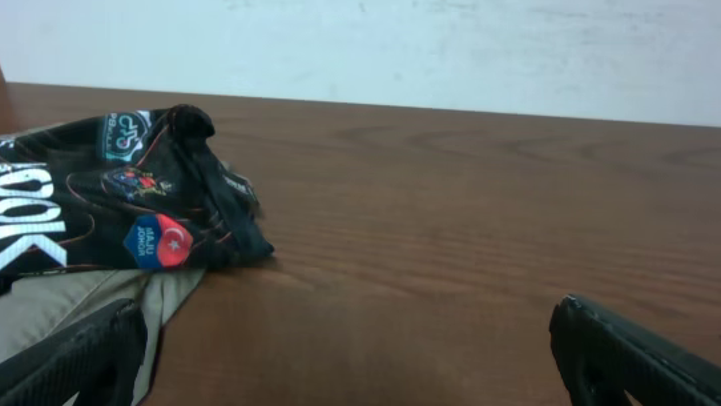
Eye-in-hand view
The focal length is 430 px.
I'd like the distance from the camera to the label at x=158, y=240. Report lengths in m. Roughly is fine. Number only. 0.26
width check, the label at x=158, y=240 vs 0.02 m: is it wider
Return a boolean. true
